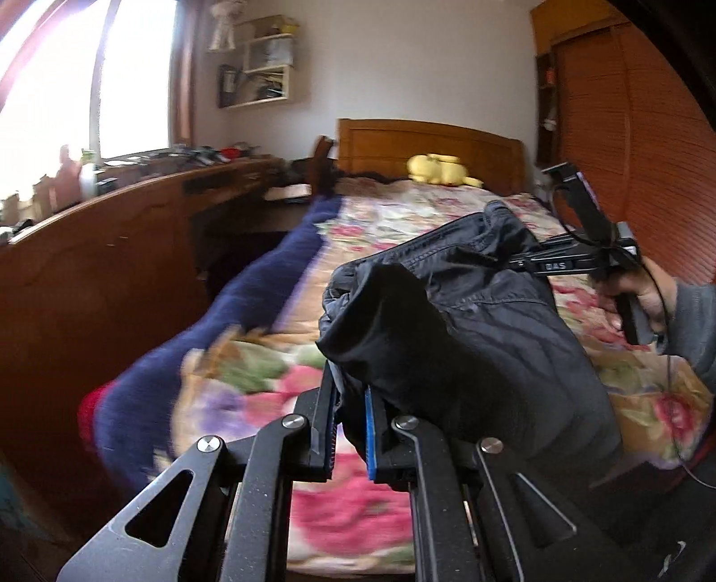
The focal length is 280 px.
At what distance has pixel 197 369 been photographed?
0.254 metres

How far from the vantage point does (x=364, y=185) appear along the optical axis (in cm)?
149.7

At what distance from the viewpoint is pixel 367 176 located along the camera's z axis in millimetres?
1595

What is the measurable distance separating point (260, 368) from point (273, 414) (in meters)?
0.068

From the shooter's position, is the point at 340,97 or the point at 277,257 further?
the point at 340,97

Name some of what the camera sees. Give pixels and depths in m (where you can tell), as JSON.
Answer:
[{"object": "wooden headboard", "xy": [402, 142], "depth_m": 1.644}, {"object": "navy blue blanket", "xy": [250, 291], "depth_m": 0.419}, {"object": "black quilted nylon jacket", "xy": [470, 322]}, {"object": "yellow plush toy", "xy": [436, 169], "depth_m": 1.505}, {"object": "cluttered wooden desk", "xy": [133, 223], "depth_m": 0.595}]

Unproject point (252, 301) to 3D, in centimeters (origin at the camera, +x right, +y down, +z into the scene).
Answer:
(-15.8, 1.5, 39.5)

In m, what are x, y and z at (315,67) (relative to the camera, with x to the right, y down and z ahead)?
(-0.286, -1.582, 1.463)

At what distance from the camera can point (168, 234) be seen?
2.525ft

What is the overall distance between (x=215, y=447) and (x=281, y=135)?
209.2 centimetres

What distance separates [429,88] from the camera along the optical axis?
1498 millimetres

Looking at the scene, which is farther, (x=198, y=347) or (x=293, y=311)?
(x=293, y=311)

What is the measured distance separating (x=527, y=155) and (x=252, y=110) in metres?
2.059

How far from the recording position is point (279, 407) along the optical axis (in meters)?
0.253

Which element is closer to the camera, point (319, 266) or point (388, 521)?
point (388, 521)

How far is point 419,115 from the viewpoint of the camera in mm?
1603

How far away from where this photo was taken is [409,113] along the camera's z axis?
5.264 ft

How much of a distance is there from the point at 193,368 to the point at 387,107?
76.53 inches
